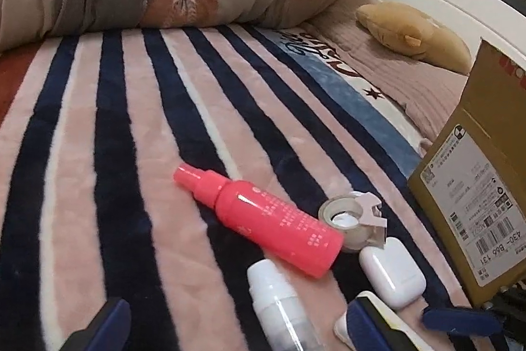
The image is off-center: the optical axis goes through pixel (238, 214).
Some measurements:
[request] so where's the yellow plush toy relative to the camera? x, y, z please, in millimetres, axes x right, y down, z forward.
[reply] (299, -325, 366)
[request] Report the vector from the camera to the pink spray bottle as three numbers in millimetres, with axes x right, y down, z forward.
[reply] (15, 1, 174)
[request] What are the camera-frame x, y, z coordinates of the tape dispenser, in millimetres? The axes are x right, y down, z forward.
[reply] (81, 1, 194)
